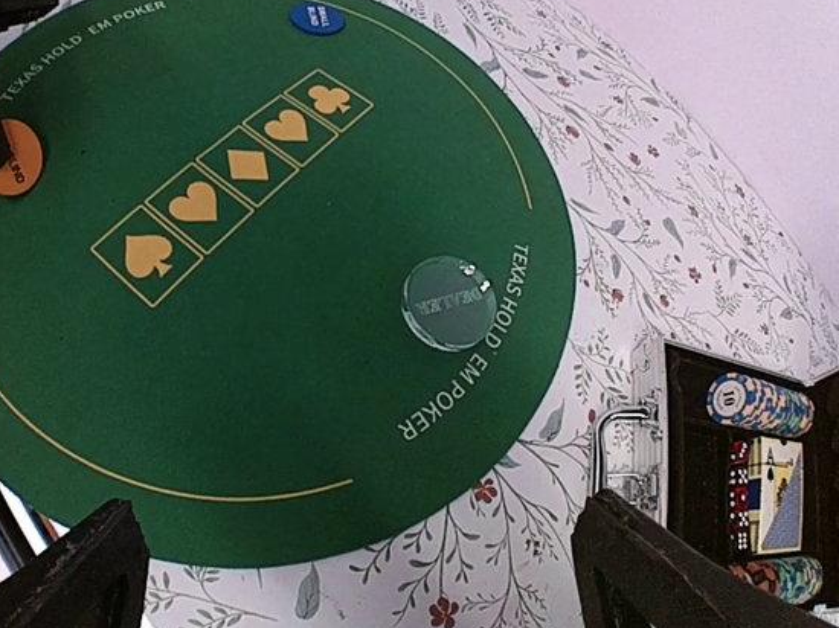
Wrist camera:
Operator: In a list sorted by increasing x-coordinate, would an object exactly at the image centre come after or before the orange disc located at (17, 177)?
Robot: after
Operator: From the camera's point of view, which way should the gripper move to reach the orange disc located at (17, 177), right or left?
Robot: left
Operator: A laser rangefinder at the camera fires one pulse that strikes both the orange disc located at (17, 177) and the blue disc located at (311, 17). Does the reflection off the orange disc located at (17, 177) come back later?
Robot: no
